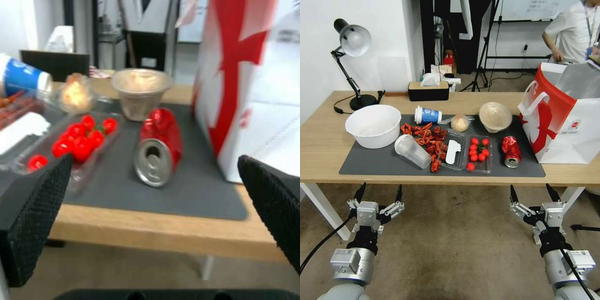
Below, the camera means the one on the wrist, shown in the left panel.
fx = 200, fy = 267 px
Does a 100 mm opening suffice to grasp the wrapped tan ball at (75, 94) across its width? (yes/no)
yes
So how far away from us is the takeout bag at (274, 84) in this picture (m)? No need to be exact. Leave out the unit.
0.26
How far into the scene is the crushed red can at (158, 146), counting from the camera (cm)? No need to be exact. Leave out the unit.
28
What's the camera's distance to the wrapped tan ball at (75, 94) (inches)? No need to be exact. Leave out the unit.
19
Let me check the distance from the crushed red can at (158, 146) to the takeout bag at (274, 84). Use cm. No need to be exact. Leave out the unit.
16
